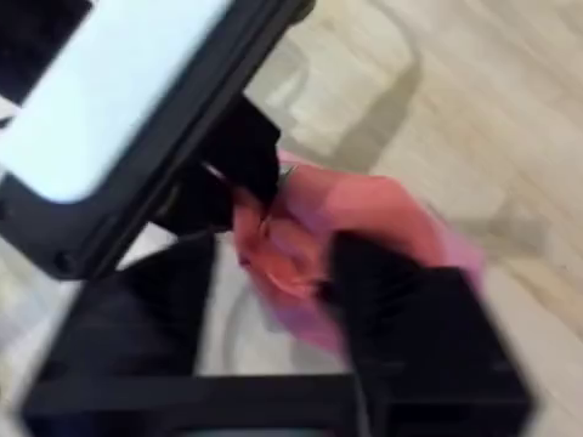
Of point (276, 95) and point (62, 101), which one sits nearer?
point (62, 101)

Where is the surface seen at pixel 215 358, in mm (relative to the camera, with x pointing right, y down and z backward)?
(-64, 117, -369)

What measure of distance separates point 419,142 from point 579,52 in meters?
0.14

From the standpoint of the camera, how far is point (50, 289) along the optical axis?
38.9 cm

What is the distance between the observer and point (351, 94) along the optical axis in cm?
36.4

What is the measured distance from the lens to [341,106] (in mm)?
365

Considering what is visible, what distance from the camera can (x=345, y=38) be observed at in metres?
0.37

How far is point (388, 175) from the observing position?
1.174 ft

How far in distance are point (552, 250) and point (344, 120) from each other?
185 millimetres

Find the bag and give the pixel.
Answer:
(386, 225)

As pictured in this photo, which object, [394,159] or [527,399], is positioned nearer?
[527,399]

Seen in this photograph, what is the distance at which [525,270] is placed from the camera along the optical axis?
13.51 inches

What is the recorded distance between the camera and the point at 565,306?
339 mm

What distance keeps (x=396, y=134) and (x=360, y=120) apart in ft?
0.10

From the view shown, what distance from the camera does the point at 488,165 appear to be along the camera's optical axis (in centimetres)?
34.9

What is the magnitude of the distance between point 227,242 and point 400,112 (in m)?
0.17

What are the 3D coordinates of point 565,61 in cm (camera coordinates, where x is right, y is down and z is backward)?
(20.8, -12.0, -34.7)
